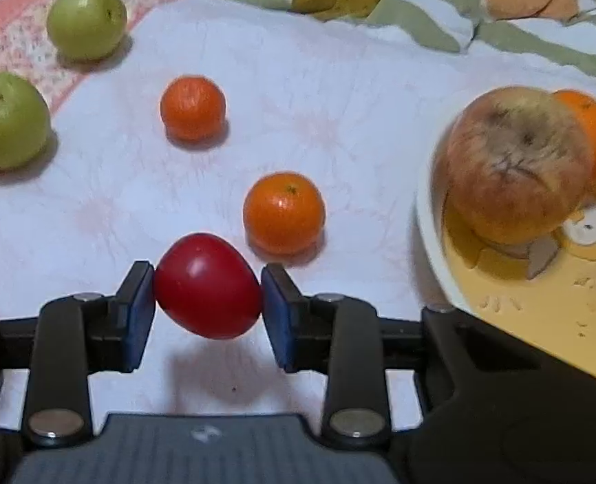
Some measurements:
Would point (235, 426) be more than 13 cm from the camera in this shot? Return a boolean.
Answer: false
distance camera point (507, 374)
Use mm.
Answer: 73 mm
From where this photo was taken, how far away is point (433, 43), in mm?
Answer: 631 mm
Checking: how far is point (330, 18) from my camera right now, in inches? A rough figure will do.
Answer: 27 in
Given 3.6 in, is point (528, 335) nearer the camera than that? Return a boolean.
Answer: false
